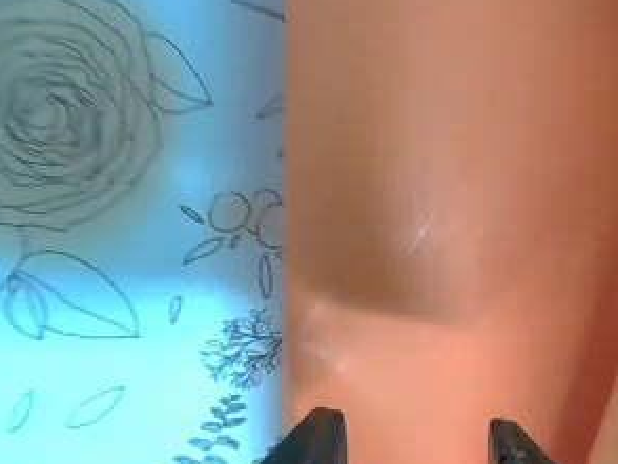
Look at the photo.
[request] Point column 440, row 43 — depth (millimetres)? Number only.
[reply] 166
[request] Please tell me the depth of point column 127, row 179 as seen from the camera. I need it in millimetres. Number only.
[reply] 151
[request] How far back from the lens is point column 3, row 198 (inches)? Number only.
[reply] 5.7
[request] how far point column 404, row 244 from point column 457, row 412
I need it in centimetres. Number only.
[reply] 4.9
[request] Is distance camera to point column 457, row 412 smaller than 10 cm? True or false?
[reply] False.
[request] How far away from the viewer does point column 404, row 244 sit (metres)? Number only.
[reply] 0.179
